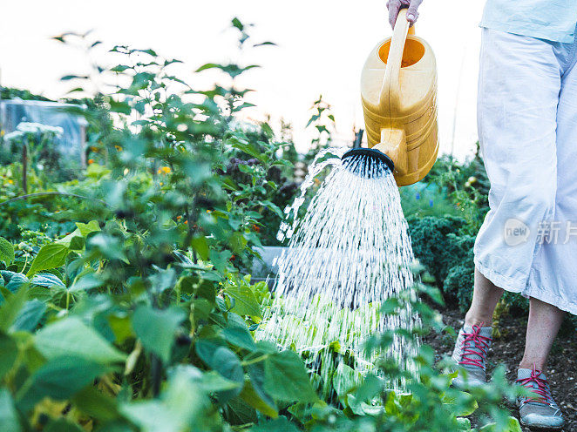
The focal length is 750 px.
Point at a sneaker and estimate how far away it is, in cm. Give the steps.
Location: (471, 355)
Edge pixels: (465, 388), (477, 325)
Span in the image = √((477 − 465)² + (388 − 325)²) = 64 px
Actual span ≈ 15.1 cm
Distance from the camera = focal length × actual span / span in the image = 750 × 15.1 / 64 = 177.0 cm
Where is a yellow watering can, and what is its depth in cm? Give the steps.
Location: (400, 105)
Edge pixels: (400, 11), (400, 185)
Span in the image = 185 − 11 = 174 px
Actual span ≈ 38.8 cm
Distance from the camera = focal length × actual span / span in the image = 750 × 38.8 / 174 = 167.2 cm
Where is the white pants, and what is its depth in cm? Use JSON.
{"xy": [553, 160], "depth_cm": 163.3}
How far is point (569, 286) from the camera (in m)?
1.68
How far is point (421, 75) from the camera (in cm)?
164.8
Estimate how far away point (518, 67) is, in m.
1.65
